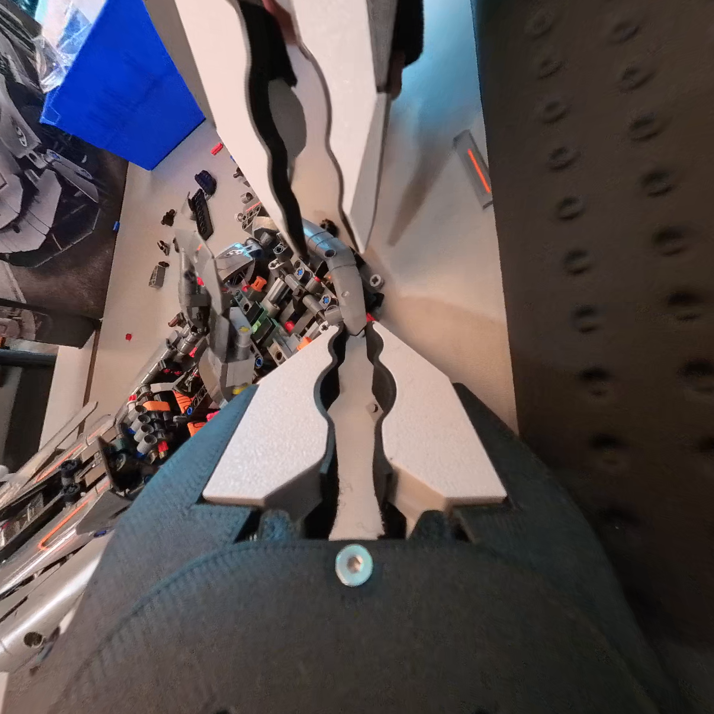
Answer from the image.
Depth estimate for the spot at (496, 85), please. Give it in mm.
138 mm
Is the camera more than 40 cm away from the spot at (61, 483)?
no
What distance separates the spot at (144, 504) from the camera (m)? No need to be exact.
0.06 m
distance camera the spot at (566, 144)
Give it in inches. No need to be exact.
5 in
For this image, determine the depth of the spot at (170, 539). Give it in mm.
56 mm
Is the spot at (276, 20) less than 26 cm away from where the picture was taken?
yes
